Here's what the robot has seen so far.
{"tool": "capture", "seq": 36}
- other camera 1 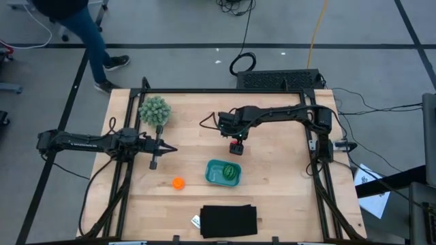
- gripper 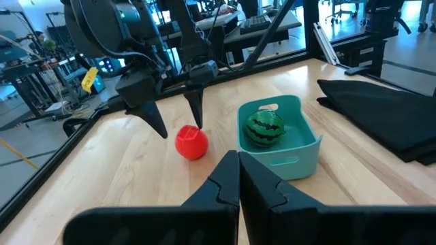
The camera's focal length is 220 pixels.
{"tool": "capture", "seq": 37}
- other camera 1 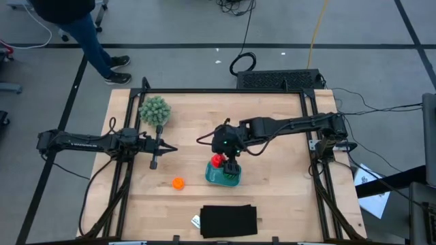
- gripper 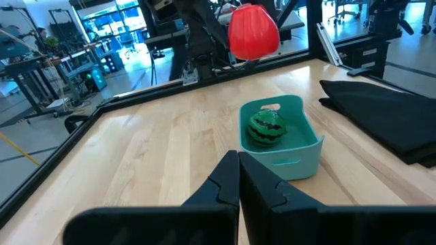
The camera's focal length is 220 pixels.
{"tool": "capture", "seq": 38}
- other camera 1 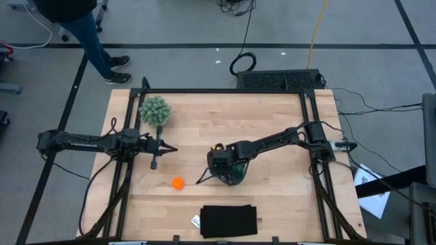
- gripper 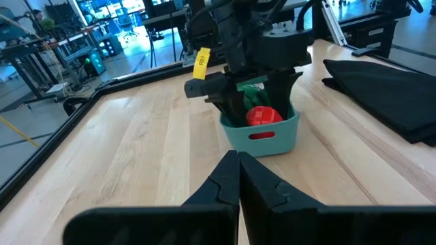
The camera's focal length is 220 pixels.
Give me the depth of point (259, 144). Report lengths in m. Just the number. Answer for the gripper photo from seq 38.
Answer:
0.287
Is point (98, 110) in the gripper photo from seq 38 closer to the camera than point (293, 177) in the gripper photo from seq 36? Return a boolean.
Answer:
False
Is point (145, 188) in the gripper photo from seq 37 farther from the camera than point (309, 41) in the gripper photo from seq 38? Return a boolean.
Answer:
True
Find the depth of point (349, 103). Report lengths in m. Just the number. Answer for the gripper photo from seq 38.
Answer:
0.361
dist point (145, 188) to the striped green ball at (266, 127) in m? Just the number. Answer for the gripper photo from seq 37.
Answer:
0.209
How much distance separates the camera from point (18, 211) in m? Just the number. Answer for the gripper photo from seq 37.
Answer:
0.367
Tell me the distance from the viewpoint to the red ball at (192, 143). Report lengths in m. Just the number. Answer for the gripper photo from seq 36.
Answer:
0.361
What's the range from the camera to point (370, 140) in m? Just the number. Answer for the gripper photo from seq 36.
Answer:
0.316
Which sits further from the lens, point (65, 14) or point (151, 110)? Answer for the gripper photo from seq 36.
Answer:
point (151, 110)
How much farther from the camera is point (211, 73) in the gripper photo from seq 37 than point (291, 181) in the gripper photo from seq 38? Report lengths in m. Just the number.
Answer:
0.468
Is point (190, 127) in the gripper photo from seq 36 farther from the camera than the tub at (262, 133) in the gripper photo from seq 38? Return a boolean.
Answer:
True
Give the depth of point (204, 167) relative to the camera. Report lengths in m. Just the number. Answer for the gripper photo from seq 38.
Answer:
0.315
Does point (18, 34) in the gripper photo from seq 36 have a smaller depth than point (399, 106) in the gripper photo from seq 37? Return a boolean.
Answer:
False
